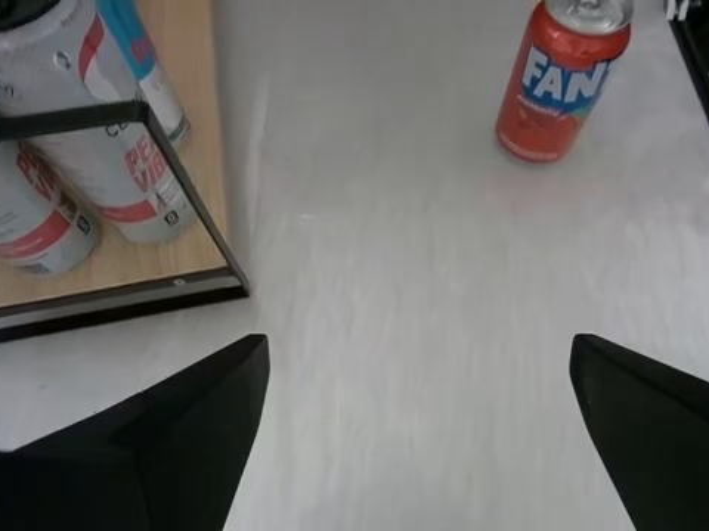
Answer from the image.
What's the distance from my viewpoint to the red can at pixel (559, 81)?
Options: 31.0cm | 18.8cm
31.0cm
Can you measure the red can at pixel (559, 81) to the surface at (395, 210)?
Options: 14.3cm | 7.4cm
14.3cm
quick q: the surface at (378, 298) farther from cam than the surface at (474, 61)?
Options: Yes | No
No
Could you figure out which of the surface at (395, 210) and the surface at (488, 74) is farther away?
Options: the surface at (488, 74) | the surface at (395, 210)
the surface at (488, 74)
